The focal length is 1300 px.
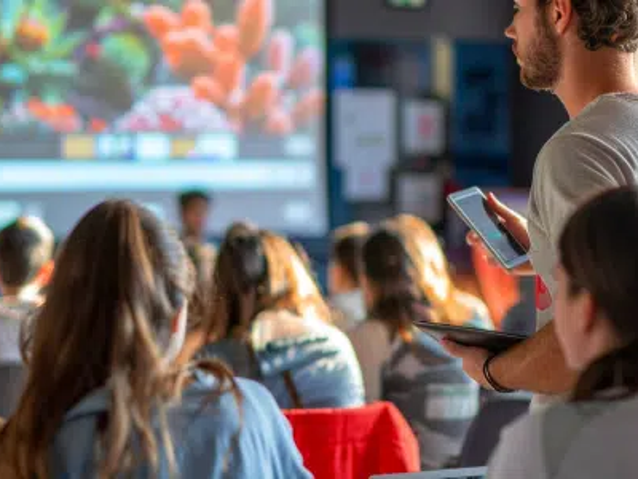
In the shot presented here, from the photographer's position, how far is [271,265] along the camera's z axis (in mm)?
3603

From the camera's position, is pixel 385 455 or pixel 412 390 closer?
pixel 385 455

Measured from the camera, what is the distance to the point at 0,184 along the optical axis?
26.8 feet

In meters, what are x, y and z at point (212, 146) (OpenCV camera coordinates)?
(-0.69, -0.61, 8.49)

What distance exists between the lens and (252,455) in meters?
1.78

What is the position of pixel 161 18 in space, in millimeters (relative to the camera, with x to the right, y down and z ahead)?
(-1007, -1416, 8298)

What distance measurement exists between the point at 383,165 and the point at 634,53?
6.96m

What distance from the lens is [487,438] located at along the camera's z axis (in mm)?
3379

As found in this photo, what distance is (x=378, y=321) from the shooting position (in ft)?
13.1

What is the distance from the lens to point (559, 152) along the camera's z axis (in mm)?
1838

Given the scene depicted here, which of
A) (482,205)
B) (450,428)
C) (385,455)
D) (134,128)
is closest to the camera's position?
(482,205)

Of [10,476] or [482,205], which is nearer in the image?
[10,476]

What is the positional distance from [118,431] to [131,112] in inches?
268

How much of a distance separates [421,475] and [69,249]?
58 cm

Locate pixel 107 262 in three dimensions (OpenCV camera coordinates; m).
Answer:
(-0.29, 0.03, 1.75)

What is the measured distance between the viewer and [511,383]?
5.93 ft

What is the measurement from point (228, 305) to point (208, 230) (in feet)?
16.3

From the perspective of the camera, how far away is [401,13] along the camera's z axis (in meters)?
8.93

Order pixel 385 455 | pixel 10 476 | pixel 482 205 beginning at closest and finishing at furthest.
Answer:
1. pixel 10 476
2. pixel 482 205
3. pixel 385 455

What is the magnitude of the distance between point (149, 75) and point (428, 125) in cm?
199

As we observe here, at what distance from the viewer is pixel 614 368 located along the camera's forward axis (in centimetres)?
140

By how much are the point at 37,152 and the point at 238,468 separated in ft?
22.0

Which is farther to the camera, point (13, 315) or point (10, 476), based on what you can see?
point (13, 315)
